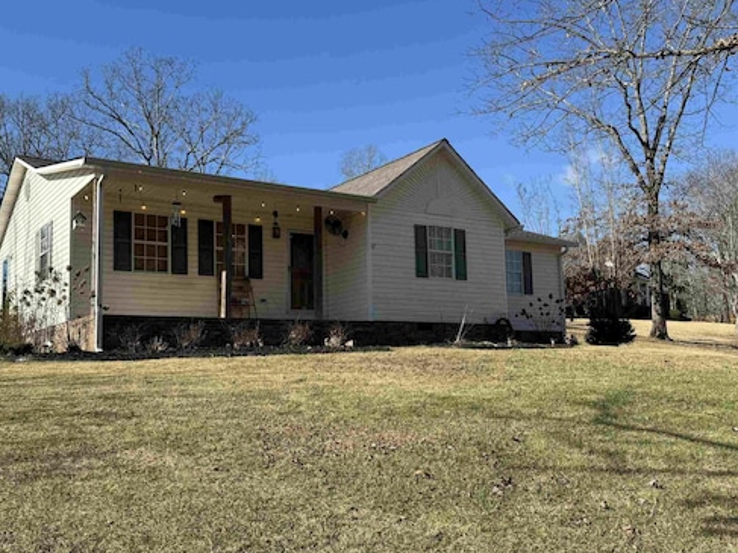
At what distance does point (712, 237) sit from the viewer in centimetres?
3134

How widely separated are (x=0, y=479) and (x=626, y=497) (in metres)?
4.46

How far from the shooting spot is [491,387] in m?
8.23

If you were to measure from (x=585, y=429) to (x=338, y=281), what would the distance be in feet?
32.7

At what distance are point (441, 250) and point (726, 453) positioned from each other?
10.4 metres

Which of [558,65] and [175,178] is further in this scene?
[175,178]

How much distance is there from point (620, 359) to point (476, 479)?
6.64 meters

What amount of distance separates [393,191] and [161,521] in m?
12.0

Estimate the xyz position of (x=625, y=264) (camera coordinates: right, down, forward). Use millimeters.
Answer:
(9689, -440, 26211)

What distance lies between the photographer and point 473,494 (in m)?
4.84

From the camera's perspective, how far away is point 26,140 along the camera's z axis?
102ft

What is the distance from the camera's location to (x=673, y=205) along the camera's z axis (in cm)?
2300

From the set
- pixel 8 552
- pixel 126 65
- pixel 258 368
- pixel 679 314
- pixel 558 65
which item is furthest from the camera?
pixel 679 314

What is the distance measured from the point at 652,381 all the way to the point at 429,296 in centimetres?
729

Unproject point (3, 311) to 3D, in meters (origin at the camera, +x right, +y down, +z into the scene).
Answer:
(-8.02, 0.76, 14.55)

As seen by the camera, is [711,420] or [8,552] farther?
[711,420]

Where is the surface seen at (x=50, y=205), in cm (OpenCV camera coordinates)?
(-712, -159, 1496)

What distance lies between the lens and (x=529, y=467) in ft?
17.8

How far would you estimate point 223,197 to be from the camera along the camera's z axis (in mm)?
13634

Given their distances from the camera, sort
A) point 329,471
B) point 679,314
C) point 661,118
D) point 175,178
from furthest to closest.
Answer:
1. point 679,314
2. point 661,118
3. point 175,178
4. point 329,471

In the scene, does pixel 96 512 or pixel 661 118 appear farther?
pixel 661 118

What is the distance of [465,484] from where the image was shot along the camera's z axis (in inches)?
197

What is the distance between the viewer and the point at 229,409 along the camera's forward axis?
21.8ft
